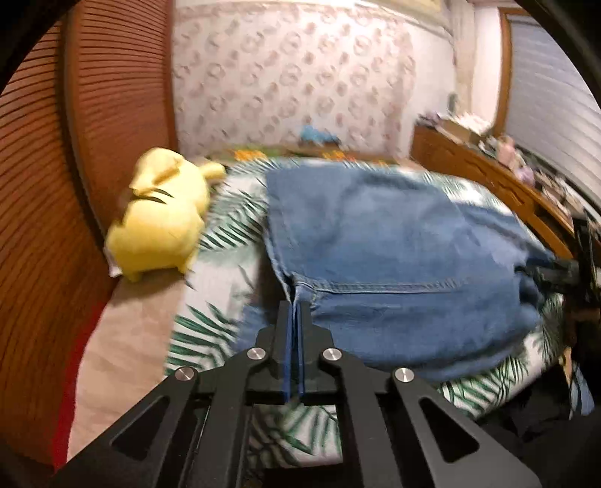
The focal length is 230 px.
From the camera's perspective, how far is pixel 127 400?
263mm

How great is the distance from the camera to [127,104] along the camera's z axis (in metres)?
0.516

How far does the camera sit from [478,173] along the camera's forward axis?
122.9cm

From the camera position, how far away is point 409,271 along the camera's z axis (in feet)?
0.568

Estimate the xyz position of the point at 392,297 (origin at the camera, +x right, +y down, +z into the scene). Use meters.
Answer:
(0.069, 0.031, 0.153)

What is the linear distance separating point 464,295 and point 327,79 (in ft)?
6.805

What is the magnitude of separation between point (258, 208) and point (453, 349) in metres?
0.258

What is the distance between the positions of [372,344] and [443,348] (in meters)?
0.052

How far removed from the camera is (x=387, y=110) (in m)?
1.733

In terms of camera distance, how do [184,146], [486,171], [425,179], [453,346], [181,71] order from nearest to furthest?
[453,346] < [425,179] < [486,171] < [181,71] < [184,146]

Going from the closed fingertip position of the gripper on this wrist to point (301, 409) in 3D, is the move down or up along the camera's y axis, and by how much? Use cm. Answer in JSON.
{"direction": "down", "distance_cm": 6.3}

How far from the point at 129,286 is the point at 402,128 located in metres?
2.395

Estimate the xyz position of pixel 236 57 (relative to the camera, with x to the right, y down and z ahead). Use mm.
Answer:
(-475, -1576, 1349)

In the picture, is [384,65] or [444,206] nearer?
[444,206]

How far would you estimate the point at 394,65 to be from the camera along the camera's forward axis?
1444 mm

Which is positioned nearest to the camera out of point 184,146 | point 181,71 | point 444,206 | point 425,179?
point 444,206

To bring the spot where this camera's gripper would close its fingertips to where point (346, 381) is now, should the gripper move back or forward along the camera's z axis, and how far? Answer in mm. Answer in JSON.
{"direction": "back", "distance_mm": 68}

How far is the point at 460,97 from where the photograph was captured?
53.81 inches

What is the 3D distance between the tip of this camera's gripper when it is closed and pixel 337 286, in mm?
42

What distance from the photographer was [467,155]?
129.4 cm

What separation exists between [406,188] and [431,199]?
3.5 centimetres

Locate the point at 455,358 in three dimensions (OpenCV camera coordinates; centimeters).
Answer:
(11.1, 7.3, 12.1)

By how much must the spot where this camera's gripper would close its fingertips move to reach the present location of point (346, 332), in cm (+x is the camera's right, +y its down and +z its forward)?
(3.2, 1.4, 0.4)

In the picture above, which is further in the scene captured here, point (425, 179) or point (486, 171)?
point (486, 171)

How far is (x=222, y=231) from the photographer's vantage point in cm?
25.3

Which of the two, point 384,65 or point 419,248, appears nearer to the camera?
point 419,248

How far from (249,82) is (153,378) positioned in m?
2.029
